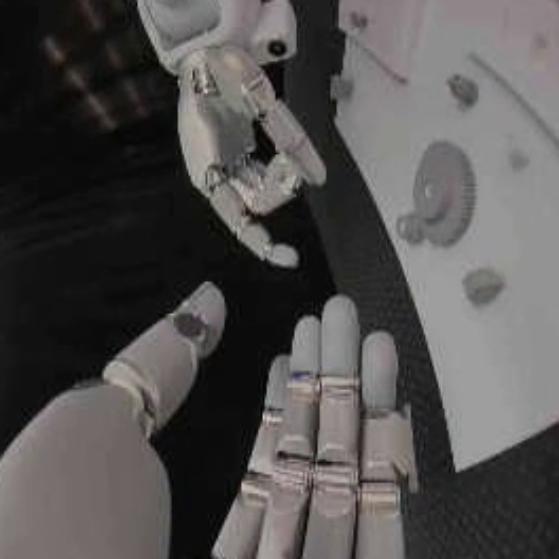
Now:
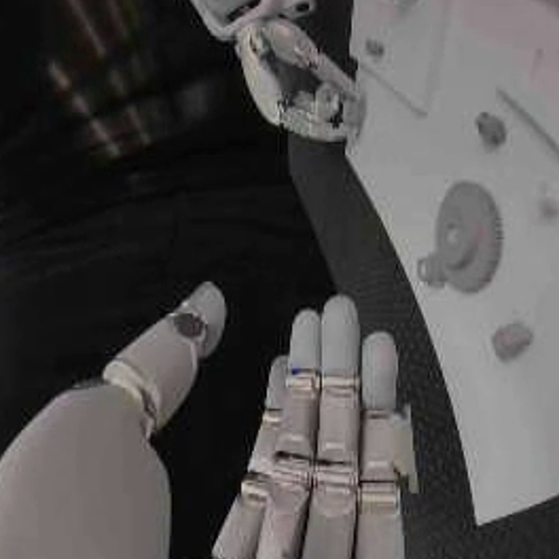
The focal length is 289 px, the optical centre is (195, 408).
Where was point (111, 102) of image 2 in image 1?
[107, 76]
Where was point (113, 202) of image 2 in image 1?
[109, 175]
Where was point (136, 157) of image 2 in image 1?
[133, 130]
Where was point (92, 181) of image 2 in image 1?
[88, 154]
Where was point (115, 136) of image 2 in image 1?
[111, 110]
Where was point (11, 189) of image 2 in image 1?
[7, 165]
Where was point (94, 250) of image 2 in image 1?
[90, 223]
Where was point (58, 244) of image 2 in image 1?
[54, 218]
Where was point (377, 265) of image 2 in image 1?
[363, 229]
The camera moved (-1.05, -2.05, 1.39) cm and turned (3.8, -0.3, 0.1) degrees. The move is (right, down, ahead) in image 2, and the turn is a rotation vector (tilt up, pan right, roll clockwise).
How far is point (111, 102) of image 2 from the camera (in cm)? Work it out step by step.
Match in image 1: (107, 76)
Lens distortion: too large to triangulate
Estimated depth: about 93.6 cm
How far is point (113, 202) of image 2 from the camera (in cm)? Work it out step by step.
Match in image 1: (109, 175)
Lens distortion: too large to triangulate
Estimated depth: about 132.5 cm
